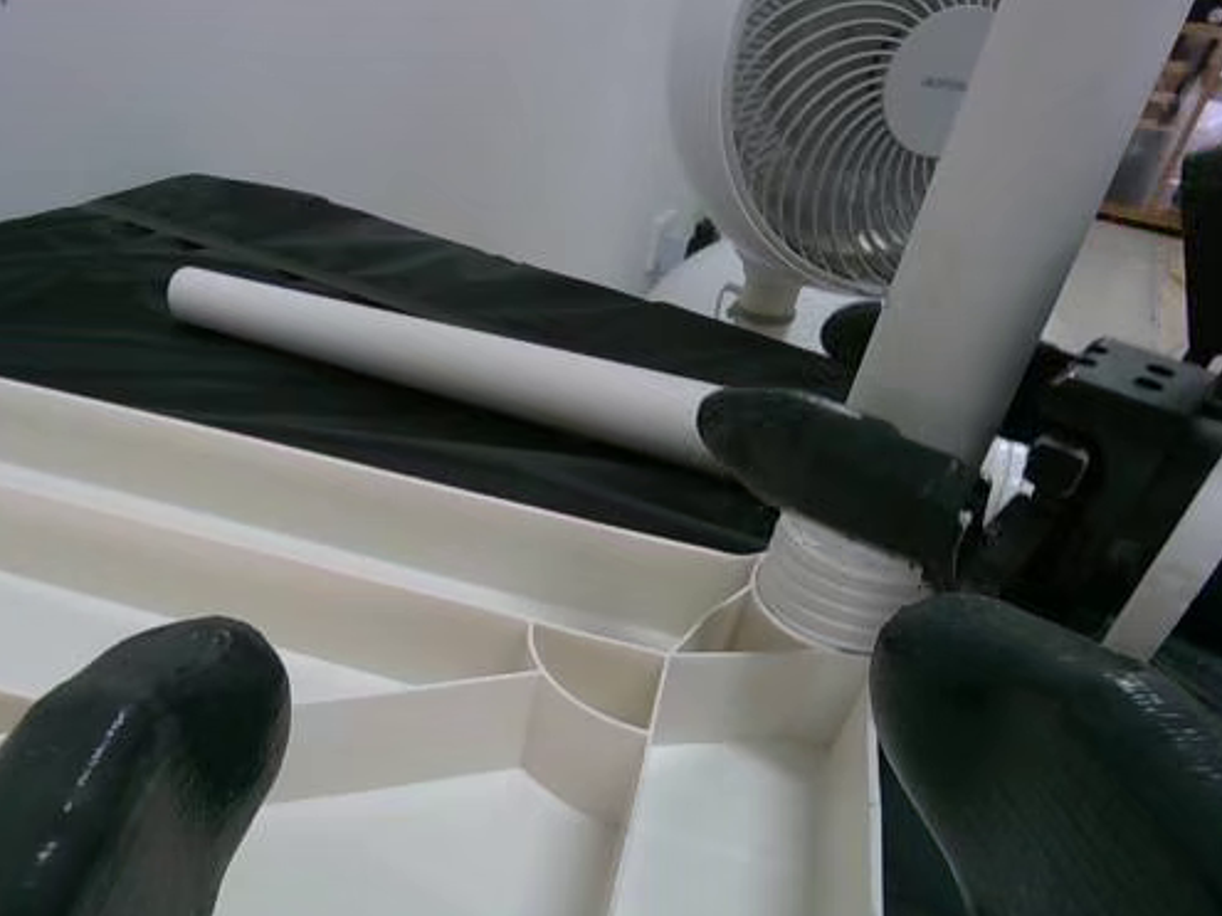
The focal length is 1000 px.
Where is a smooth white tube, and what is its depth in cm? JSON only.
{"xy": [643, 411], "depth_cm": 39.0}
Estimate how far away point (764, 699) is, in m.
0.259
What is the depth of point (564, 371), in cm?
39.8
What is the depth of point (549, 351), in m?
0.405
